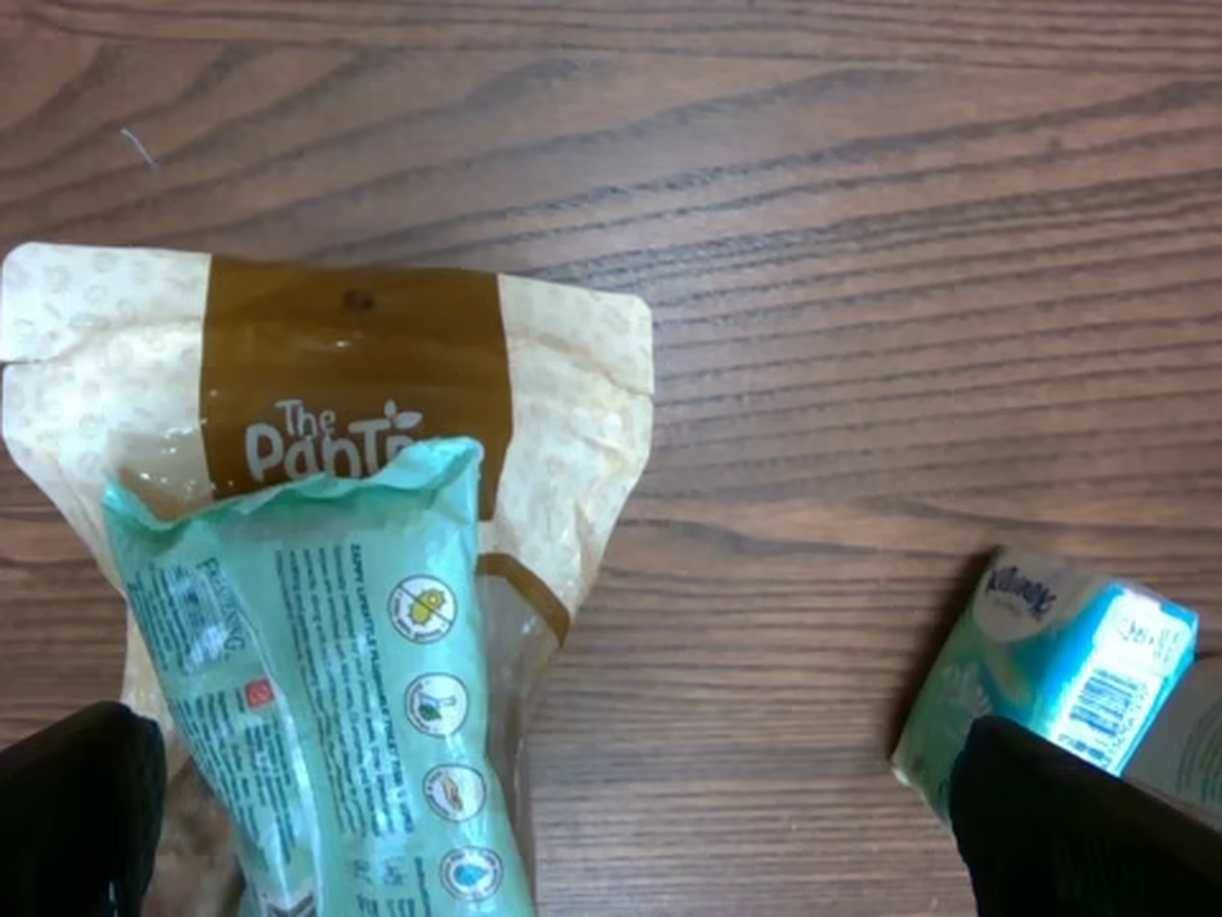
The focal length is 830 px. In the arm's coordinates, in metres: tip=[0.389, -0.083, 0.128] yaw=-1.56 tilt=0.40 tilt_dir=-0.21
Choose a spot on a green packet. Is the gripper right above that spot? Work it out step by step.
Green packet: pixel (301, 587)
Going straight down, the gripper lands at: (506, 574)
Error right in the picture ≈ -0.041 m
Error up in the picture ≈ 0.005 m
Picture right, in the arm's axes = (cos(yaw), sin(yaw)) = (cos(-1.56), sin(-1.56)) = (0.011, -1.000)
Picture up, in the arm's axes = (-sin(yaw), cos(yaw)) = (1.000, 0.011)
Move = error right × picture right + error up × picture up = -0.041 × (0.011, -1.000) + 0.005 × (1.000, 0.011) = (0.005, 0.041) m
Goal = tip + move = (0.389, -0.083) + (0.005, 0.041) = (0.394, -0.042) m
Distance to move = √(0.005² + 0.041²) = 0.041 m
Lined up (within 0.02 m)? 0.041 ≥ 0.02, so no
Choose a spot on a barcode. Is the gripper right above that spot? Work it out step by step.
Barcode: pixel (1098, 727)
Going straight down, the gripper lands at: (506, 574)
Error right in the picture ≈ 0.137 m
Error up in the picture ≈ -0.033 m
Picture right, in the arm's axes = (cos(yaw), sin(yaw)) = (cos(-1.56), sin(-1.56)) = (0.011, -1.000)
Picture up, in the arm's axes = (-sin(yaw), cos(yaw)) = (1.000, 0.011)
Move = error right × picture right + error up × picture up = 0.137 × (0.011, -1.000) + (-0.033) × (1.000, 0.011) = (-0.031, -0.137) m
Goal = tip + move = (0.389, -0.083) + (-0.031, -0.137) = (0.358, -0.220) m
Distance to move = √((-0.031)² + (-0.137)²) = 0.140 m
Lined up (within 0.02 m)? 0.140 ≥ 0.02, so no
